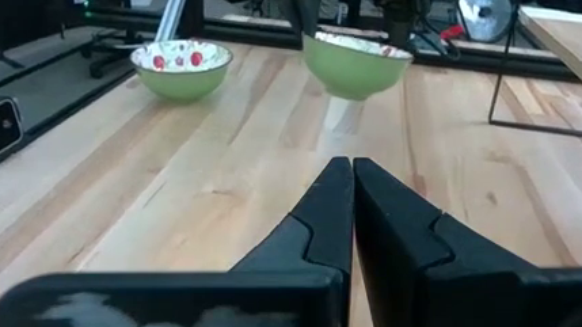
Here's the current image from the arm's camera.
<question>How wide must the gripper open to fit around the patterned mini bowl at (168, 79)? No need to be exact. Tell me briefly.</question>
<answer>The patterned mini bowl at (168, 79): about 10 cm.</answer>
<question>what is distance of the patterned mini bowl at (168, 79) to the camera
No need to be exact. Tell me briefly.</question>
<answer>Somewhere near 50 cm.</answer>
